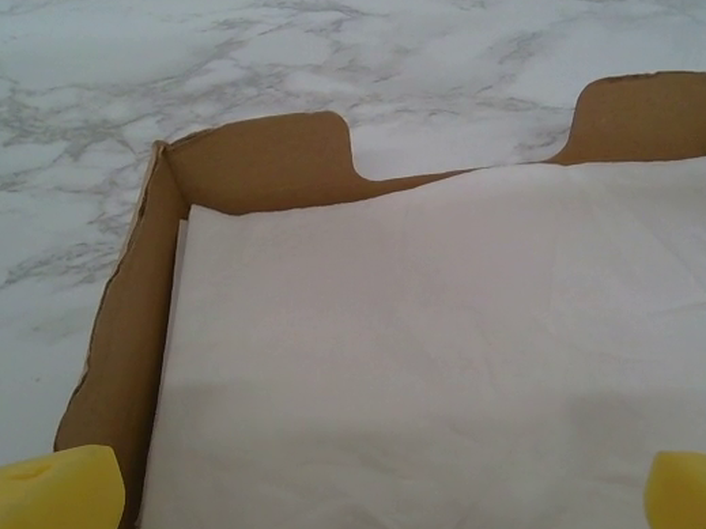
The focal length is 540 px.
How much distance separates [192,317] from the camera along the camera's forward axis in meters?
0.16

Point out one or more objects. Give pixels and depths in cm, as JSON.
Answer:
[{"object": "white napkin", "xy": [463, 388], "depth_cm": 14.1}, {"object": "cardboard tray", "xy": [259, 163], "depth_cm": 18.3}]

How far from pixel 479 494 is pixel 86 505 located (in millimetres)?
84

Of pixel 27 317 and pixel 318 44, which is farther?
pixel 318 44

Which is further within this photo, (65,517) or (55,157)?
(55,157)

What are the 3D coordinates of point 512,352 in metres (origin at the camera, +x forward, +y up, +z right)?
(0.145, -0.024, 0.044)

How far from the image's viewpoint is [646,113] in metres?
0.18

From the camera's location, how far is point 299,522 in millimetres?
122

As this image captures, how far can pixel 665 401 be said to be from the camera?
0.438 ft

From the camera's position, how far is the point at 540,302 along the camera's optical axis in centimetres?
15.4

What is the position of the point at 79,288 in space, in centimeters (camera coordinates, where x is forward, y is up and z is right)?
(20.8, -0.9, -10.4)

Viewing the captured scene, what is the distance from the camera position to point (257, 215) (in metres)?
0.19

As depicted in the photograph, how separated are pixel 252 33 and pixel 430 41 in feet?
0.36

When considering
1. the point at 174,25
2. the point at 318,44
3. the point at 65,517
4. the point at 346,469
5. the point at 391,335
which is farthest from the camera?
the point at 174,25

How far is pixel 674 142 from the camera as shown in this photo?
0.616 ft

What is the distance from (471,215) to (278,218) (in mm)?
67

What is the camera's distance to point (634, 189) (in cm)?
17.8
